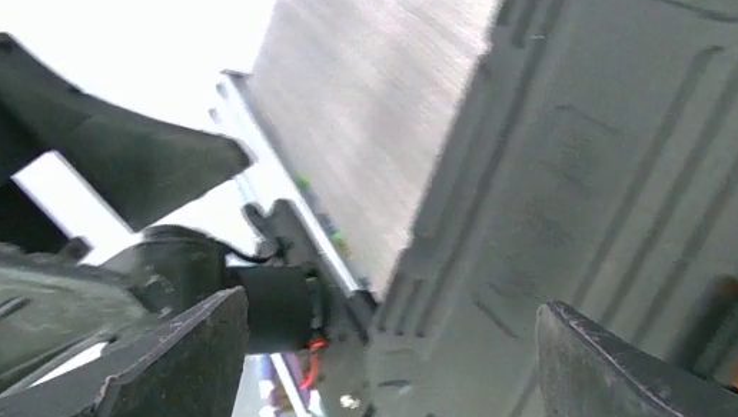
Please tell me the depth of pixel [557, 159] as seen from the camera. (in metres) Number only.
0.205

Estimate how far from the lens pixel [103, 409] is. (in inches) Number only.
3.3

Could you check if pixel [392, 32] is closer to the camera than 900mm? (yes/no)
Yes.

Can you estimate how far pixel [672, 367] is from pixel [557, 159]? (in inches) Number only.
4.6

